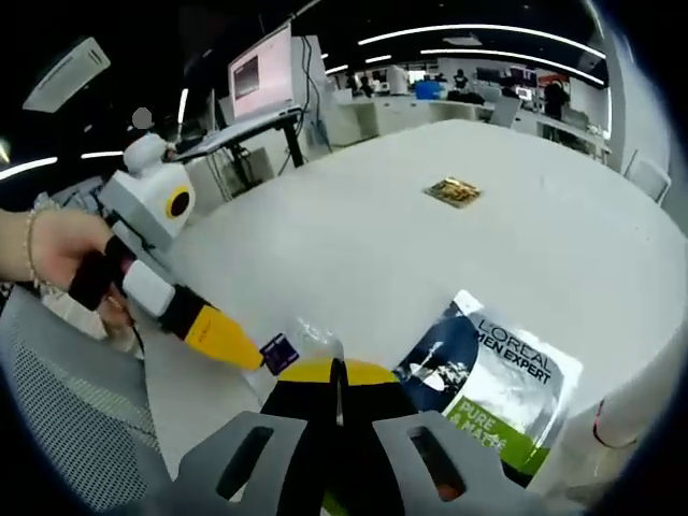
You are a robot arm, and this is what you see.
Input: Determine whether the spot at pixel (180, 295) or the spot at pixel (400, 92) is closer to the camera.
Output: spot at pixel (180, 295)
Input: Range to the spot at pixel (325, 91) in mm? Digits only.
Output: 2816
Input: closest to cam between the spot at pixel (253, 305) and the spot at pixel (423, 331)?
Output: spot at pixel (423, 331)
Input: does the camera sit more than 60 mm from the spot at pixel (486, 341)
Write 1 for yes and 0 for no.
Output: 1
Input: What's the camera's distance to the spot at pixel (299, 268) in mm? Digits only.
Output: 211
